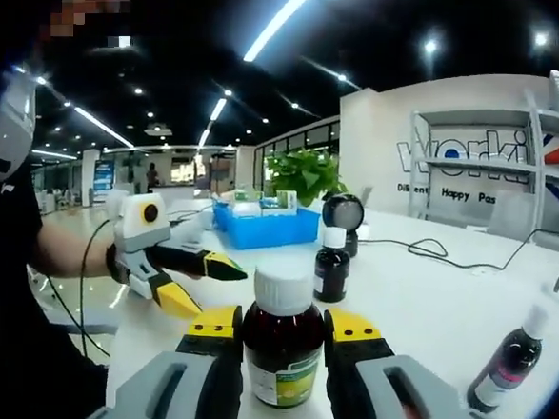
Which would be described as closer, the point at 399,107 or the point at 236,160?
the point at 399,107

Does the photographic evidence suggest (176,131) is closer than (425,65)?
No

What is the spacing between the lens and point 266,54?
2.32 meters

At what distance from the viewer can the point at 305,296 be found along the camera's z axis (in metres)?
0.09

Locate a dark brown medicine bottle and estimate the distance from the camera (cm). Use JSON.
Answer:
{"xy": [282, 345], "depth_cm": 7.9}

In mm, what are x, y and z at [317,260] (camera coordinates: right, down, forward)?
(49, 67, 255)

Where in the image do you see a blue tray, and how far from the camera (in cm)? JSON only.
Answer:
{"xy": [263, 226], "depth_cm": 47.1}

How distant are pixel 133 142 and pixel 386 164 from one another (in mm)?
6612

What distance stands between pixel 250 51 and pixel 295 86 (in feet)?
4.79

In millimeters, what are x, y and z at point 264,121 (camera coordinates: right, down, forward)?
(-433, -2391, 5110)

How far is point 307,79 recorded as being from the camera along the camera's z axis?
2.96 metres

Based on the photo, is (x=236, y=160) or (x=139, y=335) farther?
(x=236, y=160)

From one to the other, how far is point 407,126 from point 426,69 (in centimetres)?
98.8

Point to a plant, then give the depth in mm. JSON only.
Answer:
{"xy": [305, 173], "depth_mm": 748}

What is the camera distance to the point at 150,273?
16.0 cm

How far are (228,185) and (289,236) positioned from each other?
19.682ft

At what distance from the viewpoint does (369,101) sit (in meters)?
2.73

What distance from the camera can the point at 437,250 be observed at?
1.335ft

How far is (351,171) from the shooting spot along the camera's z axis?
320.6cm

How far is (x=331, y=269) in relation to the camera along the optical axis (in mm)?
244
